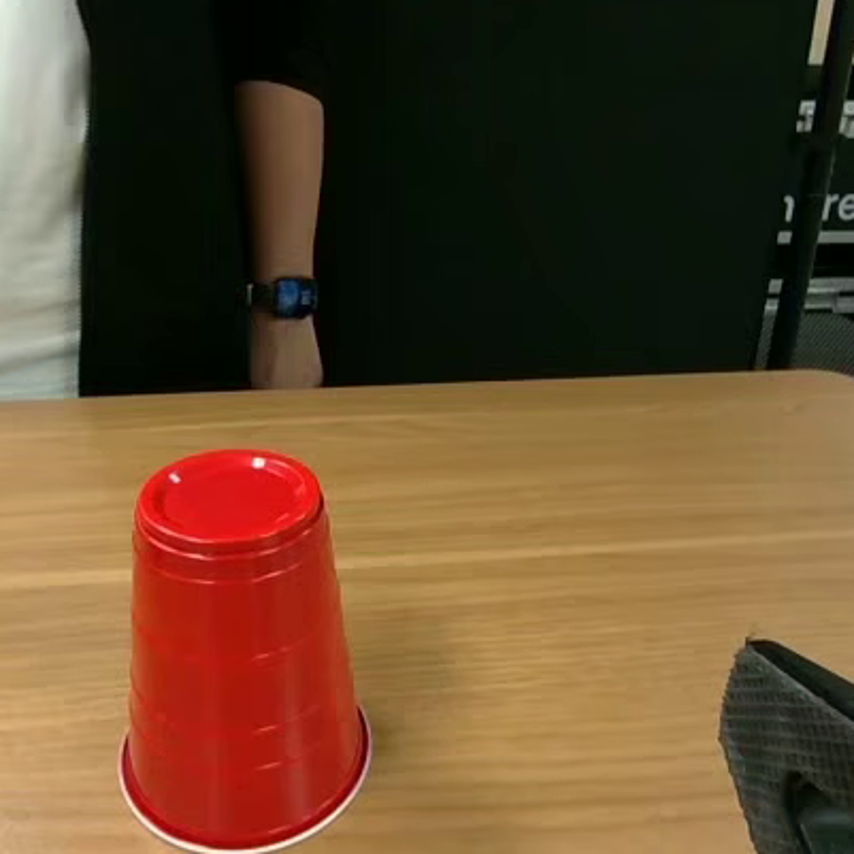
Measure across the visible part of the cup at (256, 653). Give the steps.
True span ≈ 7.4 cm
Endpoints: (133, 653), (348, 653)
Span in pixels = 348 - 133 = 215 px
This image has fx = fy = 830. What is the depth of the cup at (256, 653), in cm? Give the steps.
Depth = focal length · true span / span in pixels = 830 · 7.4 / 215 = 28.6 cm
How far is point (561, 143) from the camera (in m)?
0.872
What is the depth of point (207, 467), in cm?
29.2
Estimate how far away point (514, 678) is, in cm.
35.1
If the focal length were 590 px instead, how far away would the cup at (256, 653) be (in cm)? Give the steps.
Depth = focal length · true span / span in pixels = 590 · 7.4 / 215 = 20.3 cm
